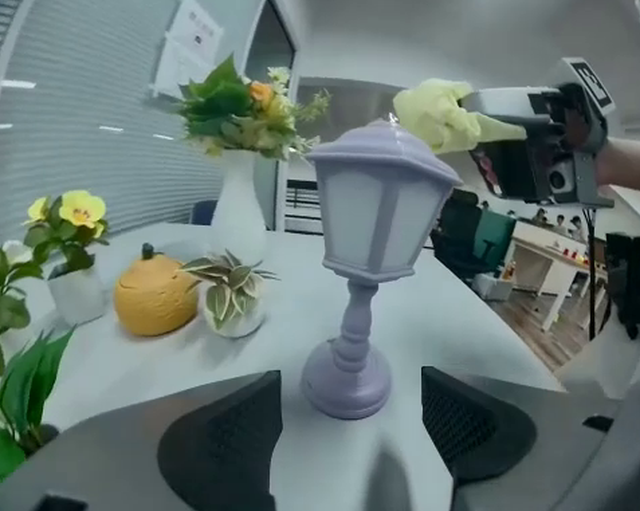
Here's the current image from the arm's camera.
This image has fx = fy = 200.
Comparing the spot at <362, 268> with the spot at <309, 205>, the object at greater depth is the spot at <309, 205>.
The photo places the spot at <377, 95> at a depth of 6 ft.
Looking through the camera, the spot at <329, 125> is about 9 ft away.
